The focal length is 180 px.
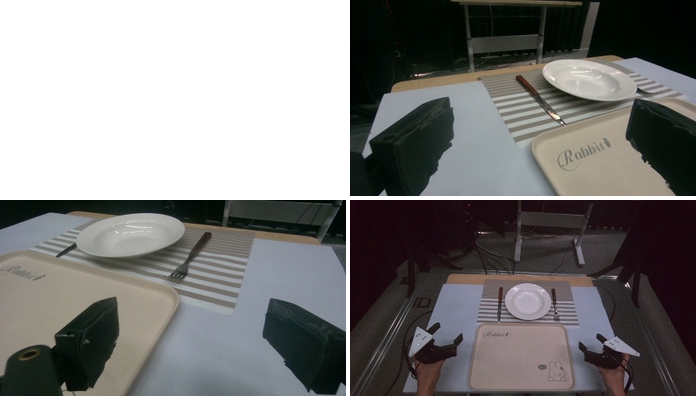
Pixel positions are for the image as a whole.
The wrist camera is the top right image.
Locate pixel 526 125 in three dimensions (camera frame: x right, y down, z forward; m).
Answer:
(0.008, 0.048, 0.311)

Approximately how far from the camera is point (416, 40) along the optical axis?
5.345 ft

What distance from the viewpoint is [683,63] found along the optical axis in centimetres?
88.6

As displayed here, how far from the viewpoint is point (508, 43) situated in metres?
1.823

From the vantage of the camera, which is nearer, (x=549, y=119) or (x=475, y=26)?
(x=549, y=119)

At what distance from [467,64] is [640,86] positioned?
1.939 m

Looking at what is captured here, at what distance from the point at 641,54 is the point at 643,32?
128mm

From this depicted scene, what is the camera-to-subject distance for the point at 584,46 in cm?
295.1

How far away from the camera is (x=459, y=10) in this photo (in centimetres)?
167.5

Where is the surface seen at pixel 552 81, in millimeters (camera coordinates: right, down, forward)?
(65, -37, 390)

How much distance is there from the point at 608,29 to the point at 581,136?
1.375 meters

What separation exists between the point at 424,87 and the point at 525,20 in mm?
1774

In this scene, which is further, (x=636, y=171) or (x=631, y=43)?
(x=631, y=43)

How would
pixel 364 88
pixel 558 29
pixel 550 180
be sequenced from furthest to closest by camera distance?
pixel 558 29
pixel 364 88
pixel 550 180

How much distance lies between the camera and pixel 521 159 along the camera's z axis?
0.249m

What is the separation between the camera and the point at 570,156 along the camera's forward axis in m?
0.254

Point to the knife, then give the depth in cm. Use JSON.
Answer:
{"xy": [539, 99], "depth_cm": 37.6}

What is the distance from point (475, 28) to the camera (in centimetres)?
176.3
